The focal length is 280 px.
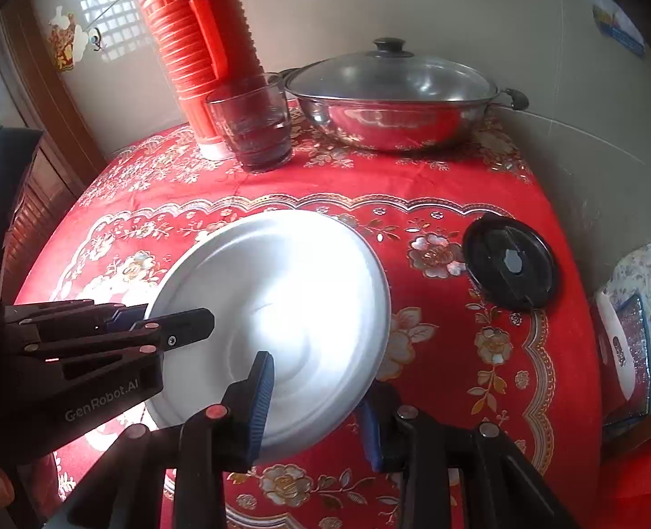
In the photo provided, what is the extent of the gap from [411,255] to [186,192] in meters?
0.281

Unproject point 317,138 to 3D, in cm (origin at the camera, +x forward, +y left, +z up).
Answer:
(34.1, 0.9, 16.6)

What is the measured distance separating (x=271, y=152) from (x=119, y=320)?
241 millimetres

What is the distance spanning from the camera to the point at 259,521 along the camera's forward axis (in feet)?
0.350

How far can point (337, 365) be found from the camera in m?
0.124

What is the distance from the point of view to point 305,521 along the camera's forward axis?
0.347ft

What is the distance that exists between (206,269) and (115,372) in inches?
3.78

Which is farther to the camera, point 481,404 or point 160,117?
point 160,117

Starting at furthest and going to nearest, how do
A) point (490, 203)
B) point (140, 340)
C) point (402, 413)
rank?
point (490, 203)
point (140, 340)
point (402, 413)

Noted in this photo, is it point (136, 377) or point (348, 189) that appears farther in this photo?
point (348, 189)

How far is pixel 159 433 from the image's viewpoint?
0.208 feet

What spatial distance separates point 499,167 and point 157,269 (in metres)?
0.386

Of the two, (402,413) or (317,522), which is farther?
(317,522)

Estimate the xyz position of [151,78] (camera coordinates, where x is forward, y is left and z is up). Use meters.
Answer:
(0.429, 0.380, 0.432)

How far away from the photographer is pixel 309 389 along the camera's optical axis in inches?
5.04

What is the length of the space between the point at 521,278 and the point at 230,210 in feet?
0.893

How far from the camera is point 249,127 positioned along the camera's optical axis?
0.868ft

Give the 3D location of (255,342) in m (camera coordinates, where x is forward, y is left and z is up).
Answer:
(0.158, 0.042, -0.046)

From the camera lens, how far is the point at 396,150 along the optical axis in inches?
10.95

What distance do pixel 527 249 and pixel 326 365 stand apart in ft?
0.587

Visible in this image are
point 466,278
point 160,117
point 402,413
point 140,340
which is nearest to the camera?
point 402,413

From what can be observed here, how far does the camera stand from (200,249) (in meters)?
0.157

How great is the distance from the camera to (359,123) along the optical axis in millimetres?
263
